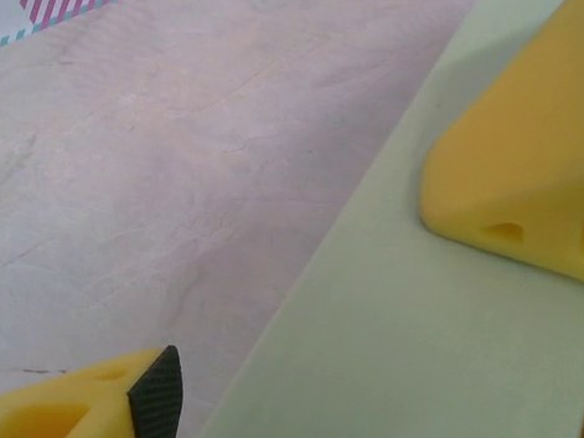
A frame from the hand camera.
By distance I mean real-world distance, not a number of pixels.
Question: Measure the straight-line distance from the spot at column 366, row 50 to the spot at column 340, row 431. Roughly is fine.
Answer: 24 cm

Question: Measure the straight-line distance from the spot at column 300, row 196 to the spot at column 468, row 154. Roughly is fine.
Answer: 14 cm

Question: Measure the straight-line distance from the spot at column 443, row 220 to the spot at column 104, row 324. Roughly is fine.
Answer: 16 cm

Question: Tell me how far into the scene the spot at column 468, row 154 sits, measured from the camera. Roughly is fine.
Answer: 7 cm

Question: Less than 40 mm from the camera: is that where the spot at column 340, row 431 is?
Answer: no

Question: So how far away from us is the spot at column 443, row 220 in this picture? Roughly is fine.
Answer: 7 cm

